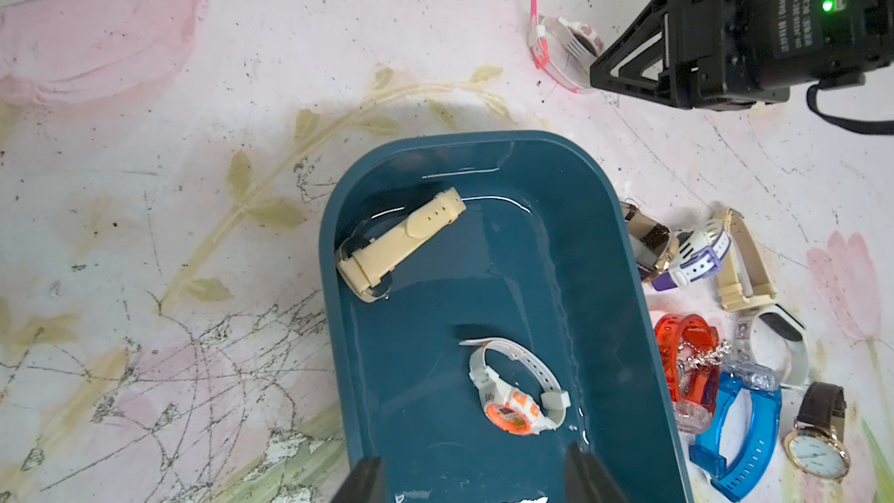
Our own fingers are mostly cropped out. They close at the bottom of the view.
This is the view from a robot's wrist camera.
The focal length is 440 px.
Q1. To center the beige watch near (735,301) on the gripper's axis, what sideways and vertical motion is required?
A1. 19.9 centimetres right, then 10.8 centimetres down

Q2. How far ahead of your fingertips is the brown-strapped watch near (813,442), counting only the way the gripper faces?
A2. roughly 16.6 centimetres

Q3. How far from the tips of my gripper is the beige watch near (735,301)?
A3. roughly 31.2 centimetres

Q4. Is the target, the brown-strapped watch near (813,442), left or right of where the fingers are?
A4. right

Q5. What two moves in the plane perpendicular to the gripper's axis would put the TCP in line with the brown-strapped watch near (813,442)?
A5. 25.5 centimetres right, then 19.4 centimetres down

